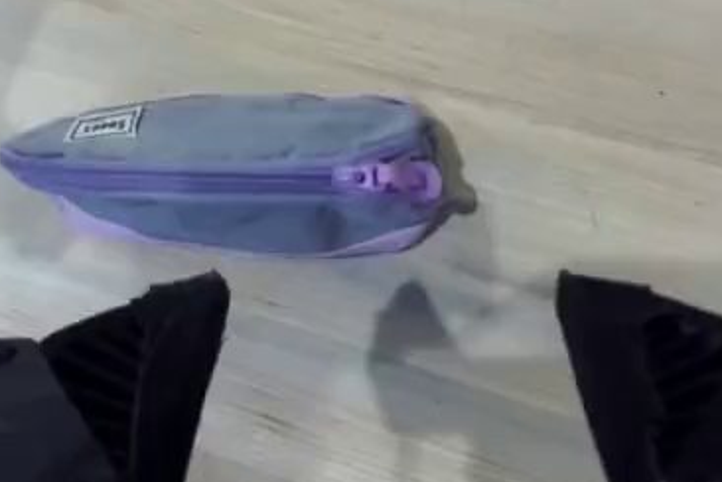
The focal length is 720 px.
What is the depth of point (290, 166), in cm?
31.5
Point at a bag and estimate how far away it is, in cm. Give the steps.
Location: (288, 174)
Endpoints: (16, 175), (440, 175)
Apparent size = 440 - 16 = 424 px
Physical size ≈ 20.1 cm
Depth = focal length × physical size / apparent size = 720 × 20.1 / 424 = 34.1 cm
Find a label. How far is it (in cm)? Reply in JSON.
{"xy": [113, 123], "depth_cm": 34.7}
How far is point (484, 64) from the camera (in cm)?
39.0
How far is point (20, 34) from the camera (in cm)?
43.9
